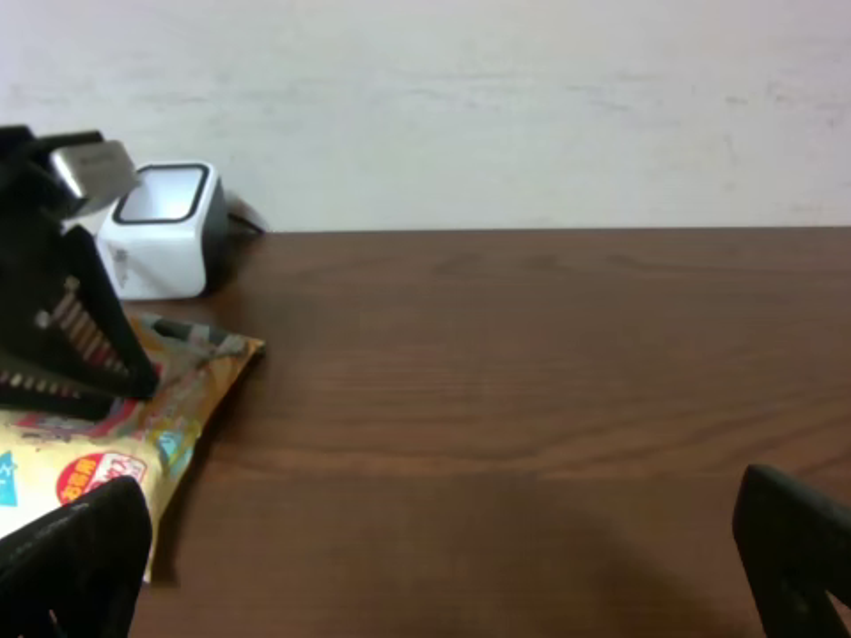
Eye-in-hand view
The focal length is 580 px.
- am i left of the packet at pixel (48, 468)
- no
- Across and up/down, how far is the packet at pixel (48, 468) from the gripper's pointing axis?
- 192 millimeters to the left, 116 millimeters down
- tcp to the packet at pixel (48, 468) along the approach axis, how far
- 154 millimeters
